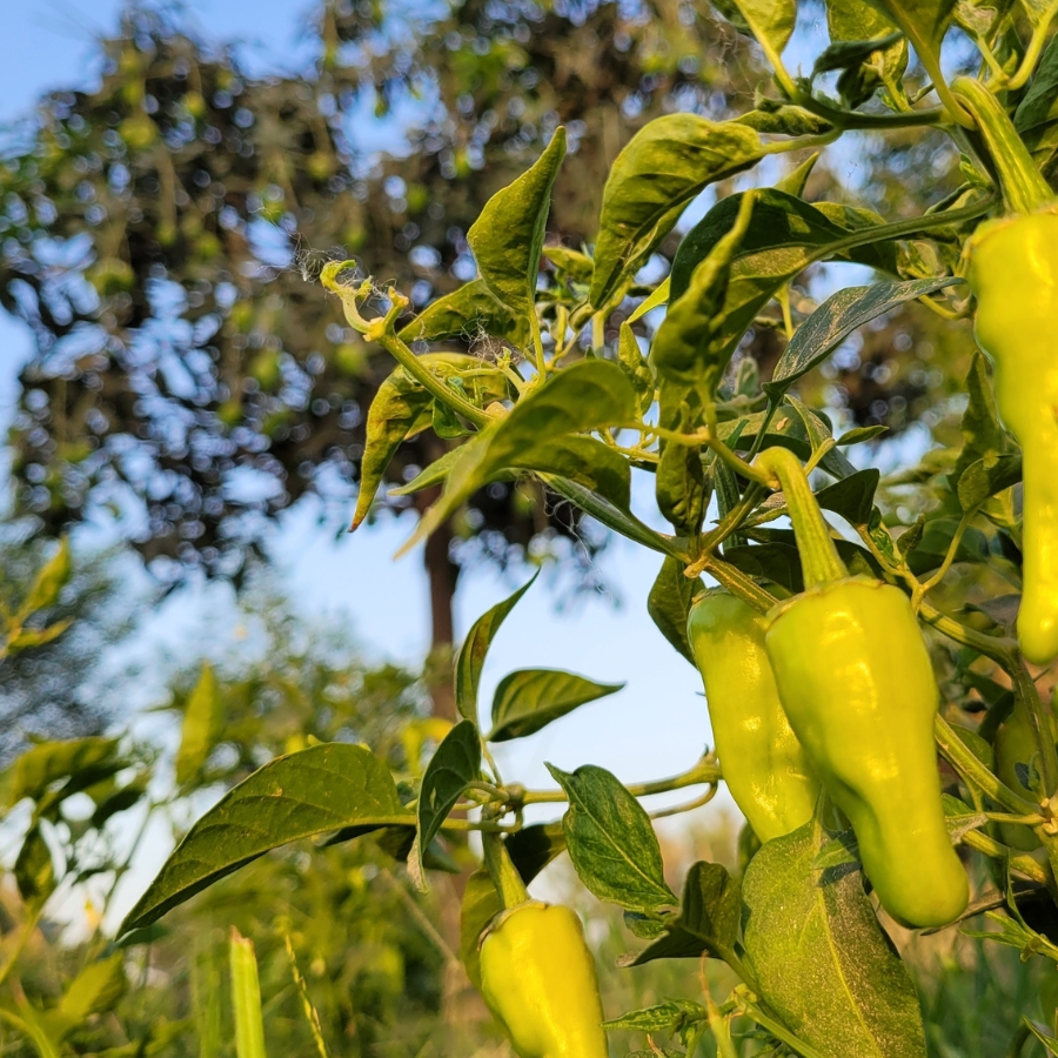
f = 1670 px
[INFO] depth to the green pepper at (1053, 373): 337 mm
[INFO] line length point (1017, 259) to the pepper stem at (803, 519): 68 mm
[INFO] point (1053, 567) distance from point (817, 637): 50 mm
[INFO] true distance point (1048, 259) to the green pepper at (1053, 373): 23 mm
